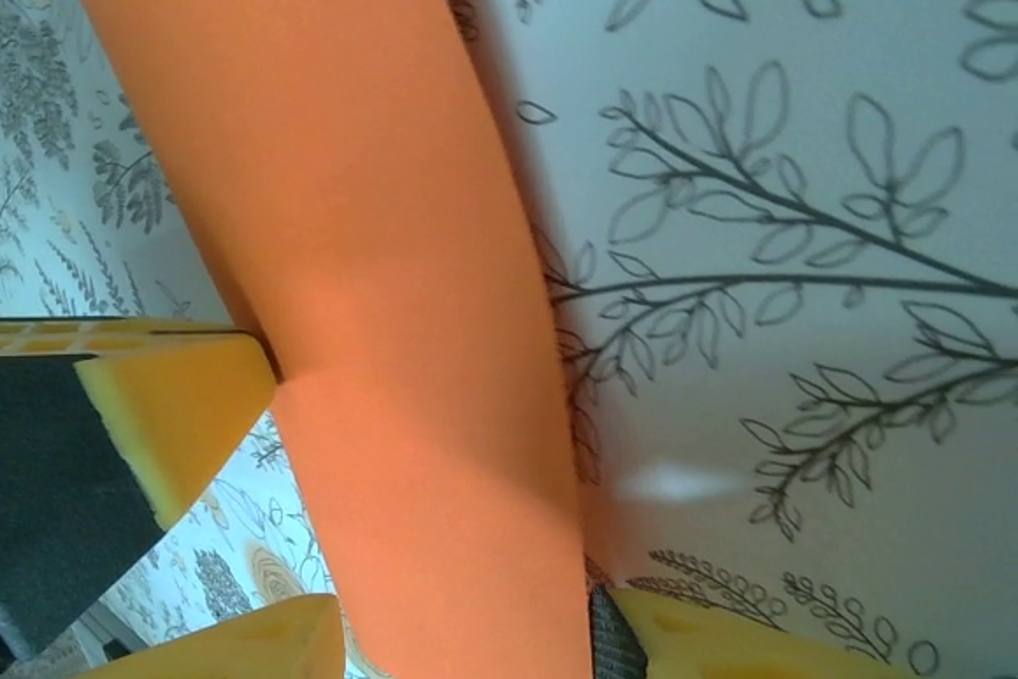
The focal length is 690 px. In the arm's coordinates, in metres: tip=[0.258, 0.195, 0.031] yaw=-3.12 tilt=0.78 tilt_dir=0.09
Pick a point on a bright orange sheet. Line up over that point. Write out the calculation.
Bright orange sheet: pixel (299, 78)
Where the gripper would land: (558, 546)
Error right in the image ≈ -0.051 m
Error up in the image ≈ 0.065 m
Image right, in the arm's axes = (cos(yaw), sin(yaw)) = (cos(-3.12), sin(-3.12)) = (-1.000, -0.022)
Image up, in the arm's axes = (-sin(yaw), cos(yaw)) = (0.022, -1.000)
Move = error right * image right + error up * image up = -0.051 * (-1.000, -0.022) + 0.065 * (0.022, -1.000) = (0.052, -0.064) m
Goal = tip + move = (0.258, 0.195) + (0.052, -0.064) = (0.310, 0.131) m
Length of the move = sqrt(0.052^2 + (-0.064)^2) = 0.082 m
Lined up before moving (within 0.02 m)? 0.082 >= 0.02, so no
